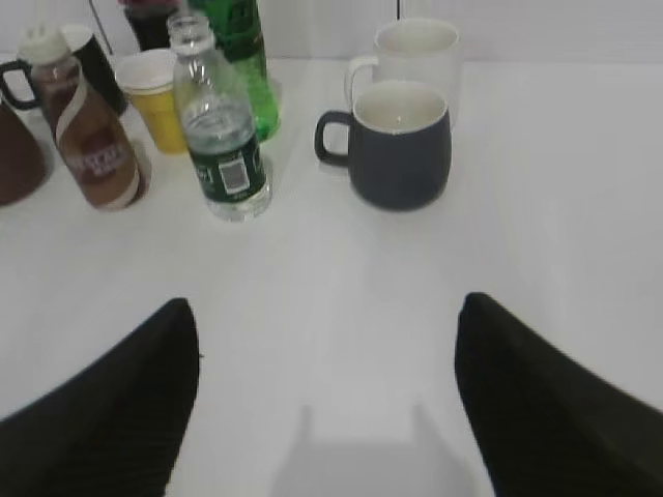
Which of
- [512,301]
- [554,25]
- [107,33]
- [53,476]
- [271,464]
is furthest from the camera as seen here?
[107,33]

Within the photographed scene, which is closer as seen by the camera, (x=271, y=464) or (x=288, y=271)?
(x=271, y=464)

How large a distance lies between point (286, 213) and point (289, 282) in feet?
0.245

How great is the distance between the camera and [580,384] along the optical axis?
8.1 cm

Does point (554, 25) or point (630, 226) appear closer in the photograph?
point (630, 226)

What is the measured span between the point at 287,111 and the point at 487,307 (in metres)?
0.469

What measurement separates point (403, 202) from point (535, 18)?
0.280 m

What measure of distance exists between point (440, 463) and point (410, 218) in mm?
194

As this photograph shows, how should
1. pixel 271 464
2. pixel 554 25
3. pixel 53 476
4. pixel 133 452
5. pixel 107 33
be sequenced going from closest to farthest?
pixel 53 476, pixel 133 452, pixel 271 464, pixel 554 25, pixel 107 33

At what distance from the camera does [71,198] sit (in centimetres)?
47.9

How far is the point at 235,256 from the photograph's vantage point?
1.353ft

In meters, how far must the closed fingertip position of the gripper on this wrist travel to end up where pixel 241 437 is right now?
0.224

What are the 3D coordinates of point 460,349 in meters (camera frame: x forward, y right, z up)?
(0.118, 0.029, -0.028)

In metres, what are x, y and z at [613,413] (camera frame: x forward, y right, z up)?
(0.072, 0.040, -0.026)

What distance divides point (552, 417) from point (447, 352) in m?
0.272

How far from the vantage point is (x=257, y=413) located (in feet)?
1.056

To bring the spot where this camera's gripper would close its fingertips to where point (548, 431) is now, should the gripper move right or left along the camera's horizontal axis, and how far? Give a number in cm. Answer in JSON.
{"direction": "right", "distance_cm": 3.3}

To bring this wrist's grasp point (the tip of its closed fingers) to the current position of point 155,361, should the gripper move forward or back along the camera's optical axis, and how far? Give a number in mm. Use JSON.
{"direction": "back", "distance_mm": 26}

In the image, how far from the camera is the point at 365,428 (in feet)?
1.017

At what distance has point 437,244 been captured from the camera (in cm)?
40.2

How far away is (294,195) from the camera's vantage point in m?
0.456

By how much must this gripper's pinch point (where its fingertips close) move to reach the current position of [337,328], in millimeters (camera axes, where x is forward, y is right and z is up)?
(237, 4, -44)

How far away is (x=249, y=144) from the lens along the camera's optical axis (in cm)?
39.5

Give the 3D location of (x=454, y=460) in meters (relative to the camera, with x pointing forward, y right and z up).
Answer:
(0.293, 0.069, -0.132)

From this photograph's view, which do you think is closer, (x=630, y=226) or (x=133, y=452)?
(x=133, y=452)

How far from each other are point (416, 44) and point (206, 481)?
41.0cm

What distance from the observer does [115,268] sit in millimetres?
415
